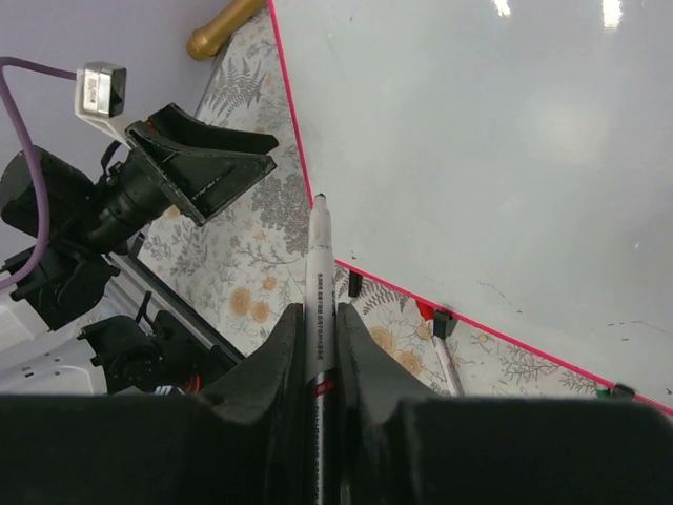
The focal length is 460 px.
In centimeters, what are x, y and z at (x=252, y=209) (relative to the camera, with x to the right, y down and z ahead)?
(-11.7, -5.9, 63.0)

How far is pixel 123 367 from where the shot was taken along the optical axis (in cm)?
51.8

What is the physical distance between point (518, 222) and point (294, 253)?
310mm

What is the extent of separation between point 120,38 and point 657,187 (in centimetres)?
73.2

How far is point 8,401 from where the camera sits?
3.3 centimetres

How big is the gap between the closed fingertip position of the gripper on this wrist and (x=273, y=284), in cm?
44.3

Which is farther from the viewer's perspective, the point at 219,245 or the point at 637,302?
the point at 219,245

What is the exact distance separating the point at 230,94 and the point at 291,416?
69.2cm

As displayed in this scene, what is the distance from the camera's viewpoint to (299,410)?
0.100 meters

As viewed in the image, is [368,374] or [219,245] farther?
[219,245]

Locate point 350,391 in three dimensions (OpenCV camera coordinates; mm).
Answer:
(3, 26, 83)

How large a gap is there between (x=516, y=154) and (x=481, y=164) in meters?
0.028

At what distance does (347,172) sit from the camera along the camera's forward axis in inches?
16.60

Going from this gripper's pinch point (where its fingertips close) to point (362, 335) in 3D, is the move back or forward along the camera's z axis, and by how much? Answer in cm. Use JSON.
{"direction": "back", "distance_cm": 3.6}

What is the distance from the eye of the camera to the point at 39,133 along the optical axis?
0.661 meters

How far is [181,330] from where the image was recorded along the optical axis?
651 millimetres

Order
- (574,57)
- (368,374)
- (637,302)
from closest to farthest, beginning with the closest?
(368,374) < (574,57) < (637,302)

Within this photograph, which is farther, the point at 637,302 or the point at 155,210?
the point at 155,210

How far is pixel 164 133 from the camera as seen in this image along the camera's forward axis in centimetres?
44.2

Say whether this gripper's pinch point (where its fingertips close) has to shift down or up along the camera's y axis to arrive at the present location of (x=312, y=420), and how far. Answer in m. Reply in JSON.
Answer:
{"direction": "down", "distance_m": 0.018}

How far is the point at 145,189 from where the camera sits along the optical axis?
1.385 ft

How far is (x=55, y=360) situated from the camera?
0.486 meters

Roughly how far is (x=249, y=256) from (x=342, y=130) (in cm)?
27.7

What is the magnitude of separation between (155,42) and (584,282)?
0.720m

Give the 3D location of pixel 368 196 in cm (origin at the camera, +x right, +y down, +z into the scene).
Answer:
(2.9, -5.2, 42.0)

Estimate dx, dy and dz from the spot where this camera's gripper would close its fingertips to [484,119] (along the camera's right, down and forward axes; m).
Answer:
(0.101, -0.107, 0.150)

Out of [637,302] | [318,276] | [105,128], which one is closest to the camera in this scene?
[318,276]
